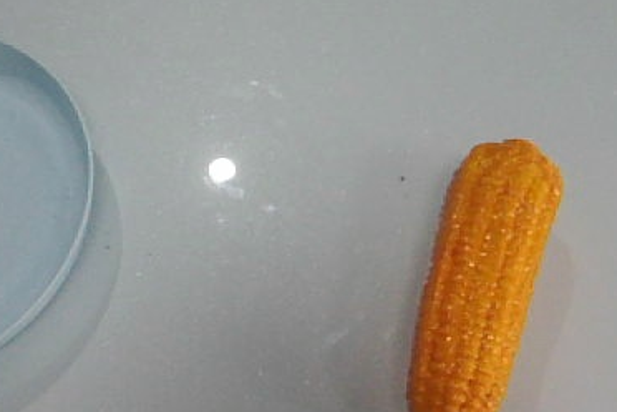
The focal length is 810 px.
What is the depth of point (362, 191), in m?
0.38
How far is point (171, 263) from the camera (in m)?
0.37
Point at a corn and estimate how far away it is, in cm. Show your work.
Position in the image: (488, 293)
Opposite edges: (424, 285), (528, 314)
Apparent size = √((528 − 424)² + (314 − 285)²) = 108 px
Actual size ≈ 4.2 cm
Distance from the camera = focal length × actual size ÷ apparent size = 810 × 4.2 ÷ 108 = 31.5 cm
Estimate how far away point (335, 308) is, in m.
0.36
